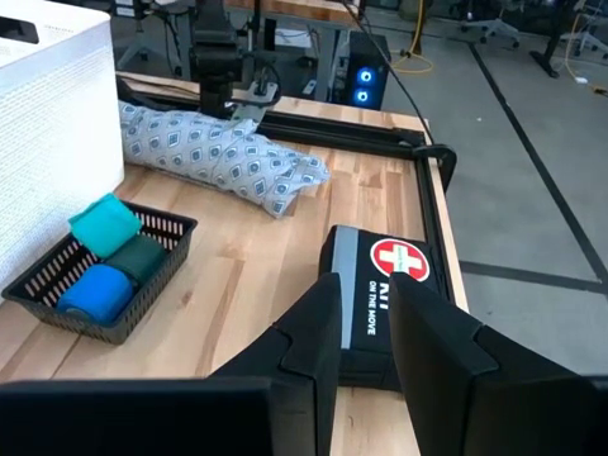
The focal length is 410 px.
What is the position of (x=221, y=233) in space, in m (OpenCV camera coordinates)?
(-0.106, 0.007, 0.542)

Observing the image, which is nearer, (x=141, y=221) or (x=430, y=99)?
(x=141, y=221)

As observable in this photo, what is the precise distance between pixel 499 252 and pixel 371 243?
1.628 m

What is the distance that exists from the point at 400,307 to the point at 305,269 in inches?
16.41

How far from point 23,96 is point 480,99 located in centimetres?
343.1

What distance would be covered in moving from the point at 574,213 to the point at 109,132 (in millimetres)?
2334

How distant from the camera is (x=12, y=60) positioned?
377mm

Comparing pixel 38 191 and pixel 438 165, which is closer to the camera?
pixel 38 191

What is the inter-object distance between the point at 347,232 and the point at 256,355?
406 mm

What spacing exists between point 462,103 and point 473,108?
95mm

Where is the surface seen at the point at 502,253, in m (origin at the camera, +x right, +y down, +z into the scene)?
(0.916, 0.120, 1.841)

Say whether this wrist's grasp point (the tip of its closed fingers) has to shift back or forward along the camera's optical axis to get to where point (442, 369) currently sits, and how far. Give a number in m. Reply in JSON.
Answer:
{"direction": "back", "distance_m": 0.040}

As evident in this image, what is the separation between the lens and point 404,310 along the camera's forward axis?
88mm

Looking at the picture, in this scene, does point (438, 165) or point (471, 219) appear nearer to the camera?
point (438, 165)

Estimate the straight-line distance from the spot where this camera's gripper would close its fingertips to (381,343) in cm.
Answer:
26.5

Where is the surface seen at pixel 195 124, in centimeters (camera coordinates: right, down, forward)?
(-14.9, -14.3, 58.4)

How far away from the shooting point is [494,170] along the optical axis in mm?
2406

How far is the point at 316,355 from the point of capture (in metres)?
0.065

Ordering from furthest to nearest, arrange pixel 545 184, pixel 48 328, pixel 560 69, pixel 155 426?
pixel 560 69, pixel 545 184, pixel 48 328, pixel 155 426

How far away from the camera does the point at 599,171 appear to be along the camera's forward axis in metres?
2.509

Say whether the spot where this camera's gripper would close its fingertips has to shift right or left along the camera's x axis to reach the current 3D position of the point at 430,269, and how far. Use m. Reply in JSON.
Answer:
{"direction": "right", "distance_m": 0.117}

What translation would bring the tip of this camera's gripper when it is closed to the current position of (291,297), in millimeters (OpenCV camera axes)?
(-32, 60, 363)

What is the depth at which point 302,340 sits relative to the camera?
0.230ft

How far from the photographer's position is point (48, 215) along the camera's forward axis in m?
0.481

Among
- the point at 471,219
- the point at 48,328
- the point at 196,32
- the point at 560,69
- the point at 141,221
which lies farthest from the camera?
the point at 560,69

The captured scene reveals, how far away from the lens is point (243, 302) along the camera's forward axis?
1.516 feet

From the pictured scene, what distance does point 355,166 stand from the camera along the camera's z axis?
0.696m
